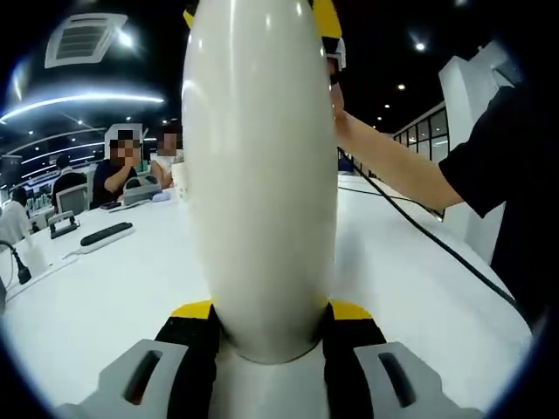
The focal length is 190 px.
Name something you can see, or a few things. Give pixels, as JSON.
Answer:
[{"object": "desk", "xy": [95, 297]}]

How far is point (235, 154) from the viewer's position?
0.171 feet

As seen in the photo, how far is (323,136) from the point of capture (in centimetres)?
5.9

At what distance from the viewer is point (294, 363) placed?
7.7 centimetres

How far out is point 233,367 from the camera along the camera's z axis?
0.073m

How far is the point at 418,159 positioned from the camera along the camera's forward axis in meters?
0.231

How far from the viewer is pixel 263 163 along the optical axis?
0.174 feet

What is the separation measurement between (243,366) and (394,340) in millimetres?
91

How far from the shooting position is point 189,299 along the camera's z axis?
12.6 cm

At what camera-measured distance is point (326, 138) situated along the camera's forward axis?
6.0 centimetres

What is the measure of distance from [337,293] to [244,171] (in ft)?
0.405

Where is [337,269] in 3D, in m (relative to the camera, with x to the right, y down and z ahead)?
(0.051, 0.051, 0.167)

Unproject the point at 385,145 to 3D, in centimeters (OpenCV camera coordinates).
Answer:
(15.7, -10.9, 24.0)
